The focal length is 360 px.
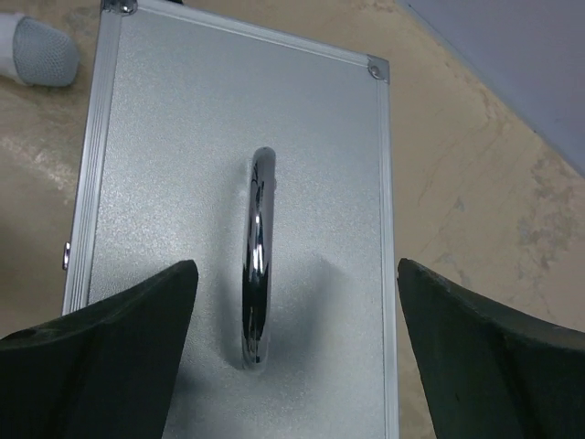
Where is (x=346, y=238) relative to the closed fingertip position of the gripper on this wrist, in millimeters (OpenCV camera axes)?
(26, -11, 40)

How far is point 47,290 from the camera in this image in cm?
27.0

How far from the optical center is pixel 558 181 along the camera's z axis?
50.7 cm

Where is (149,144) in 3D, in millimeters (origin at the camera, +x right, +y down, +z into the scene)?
(-67, -36, 160)

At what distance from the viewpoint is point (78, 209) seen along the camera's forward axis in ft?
0.478

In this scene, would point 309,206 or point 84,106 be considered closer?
point 309,206

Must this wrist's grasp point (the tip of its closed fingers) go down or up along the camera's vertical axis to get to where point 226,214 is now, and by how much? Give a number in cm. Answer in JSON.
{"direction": "up", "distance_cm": 2.3}

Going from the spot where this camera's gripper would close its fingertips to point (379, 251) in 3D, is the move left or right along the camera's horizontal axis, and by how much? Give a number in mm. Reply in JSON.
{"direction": "right", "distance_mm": 45}

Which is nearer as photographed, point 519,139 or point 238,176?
point 238,176

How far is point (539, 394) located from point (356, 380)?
0.414ft

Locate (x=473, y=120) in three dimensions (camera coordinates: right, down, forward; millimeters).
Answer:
(225, -136, 464)

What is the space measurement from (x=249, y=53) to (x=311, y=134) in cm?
5.2

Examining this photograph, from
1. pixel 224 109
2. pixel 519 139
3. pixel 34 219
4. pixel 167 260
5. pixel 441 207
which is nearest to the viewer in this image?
pixel 167 260

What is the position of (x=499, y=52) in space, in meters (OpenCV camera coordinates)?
(0.265, -0.229, 0.471)

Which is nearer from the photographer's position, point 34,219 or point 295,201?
point 295,201

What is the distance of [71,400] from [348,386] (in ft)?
0.446

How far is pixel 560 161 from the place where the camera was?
516 mm

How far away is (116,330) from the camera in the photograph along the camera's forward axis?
8.5 cm

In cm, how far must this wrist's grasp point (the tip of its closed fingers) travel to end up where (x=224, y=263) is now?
3.6

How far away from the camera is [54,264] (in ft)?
0.898

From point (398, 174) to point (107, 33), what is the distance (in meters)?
0.317

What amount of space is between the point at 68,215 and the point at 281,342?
218 millimetres

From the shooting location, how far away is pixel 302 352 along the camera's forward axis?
171mm

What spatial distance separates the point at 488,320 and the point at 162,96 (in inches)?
6.25

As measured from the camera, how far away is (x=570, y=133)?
51.8cm

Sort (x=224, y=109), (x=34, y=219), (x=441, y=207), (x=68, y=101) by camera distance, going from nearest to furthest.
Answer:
(x=224, y=109)
(x=34, y=219)
(x=68, y=101)
(x=441, y=207)

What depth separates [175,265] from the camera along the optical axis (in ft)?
0.438
